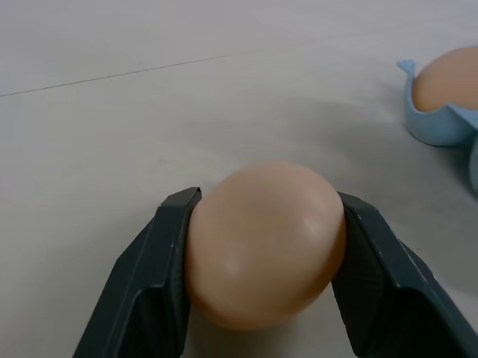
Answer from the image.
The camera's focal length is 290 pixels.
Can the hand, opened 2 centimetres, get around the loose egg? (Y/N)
N

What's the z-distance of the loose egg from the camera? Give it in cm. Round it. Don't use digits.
Seven centimetres

